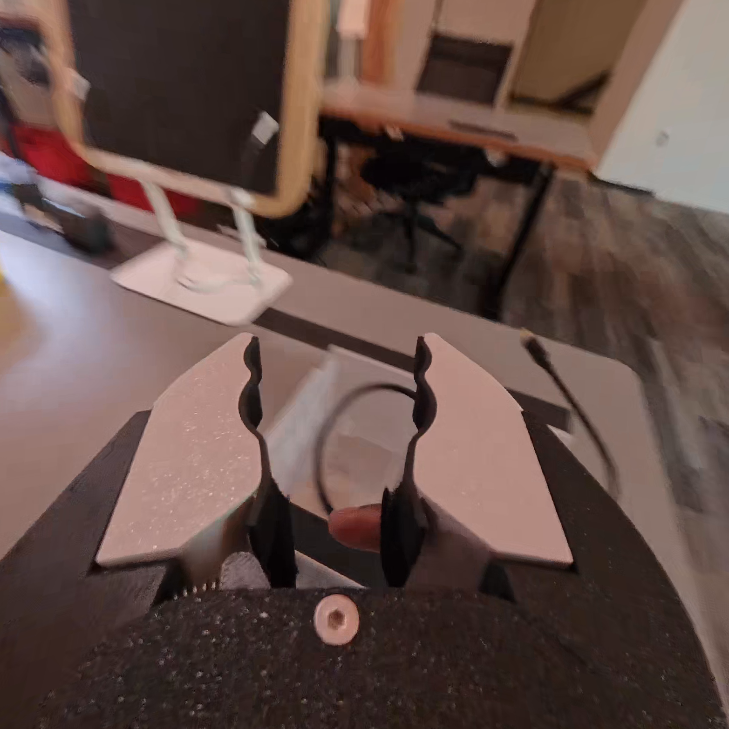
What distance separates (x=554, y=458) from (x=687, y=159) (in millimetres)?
4847

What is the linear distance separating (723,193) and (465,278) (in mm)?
3227

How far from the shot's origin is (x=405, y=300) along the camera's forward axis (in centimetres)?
61.5

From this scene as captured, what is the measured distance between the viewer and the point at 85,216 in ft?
1.82

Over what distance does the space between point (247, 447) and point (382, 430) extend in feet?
1.03

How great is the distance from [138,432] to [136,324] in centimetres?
47.8

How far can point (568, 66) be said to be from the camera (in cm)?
503.7

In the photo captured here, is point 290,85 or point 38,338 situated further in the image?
point 38,338

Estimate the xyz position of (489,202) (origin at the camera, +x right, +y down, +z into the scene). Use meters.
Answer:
(1.023, -1.348, 3.165)

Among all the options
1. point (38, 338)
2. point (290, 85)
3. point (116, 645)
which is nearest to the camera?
point (116, 645)

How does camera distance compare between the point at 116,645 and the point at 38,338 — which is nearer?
the point at 116,645

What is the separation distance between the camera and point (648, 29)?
354.5 cm

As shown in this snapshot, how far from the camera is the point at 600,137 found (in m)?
3.99

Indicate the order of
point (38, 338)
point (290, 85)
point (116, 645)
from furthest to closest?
point (38, 338), point (290, 85), point (116, 645)

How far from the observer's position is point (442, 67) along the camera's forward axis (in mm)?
1959

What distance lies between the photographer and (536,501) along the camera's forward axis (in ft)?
0.24

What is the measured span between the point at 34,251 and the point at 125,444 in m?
0.71

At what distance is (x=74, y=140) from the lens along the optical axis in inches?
18.16

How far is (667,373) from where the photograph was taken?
176.3 cm

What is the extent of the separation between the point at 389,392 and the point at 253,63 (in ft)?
1.18

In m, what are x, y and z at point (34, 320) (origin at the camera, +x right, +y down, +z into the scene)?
(-0.427, -0.057, 0.459)

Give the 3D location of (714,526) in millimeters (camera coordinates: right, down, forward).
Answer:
(1071, 496, 1226)
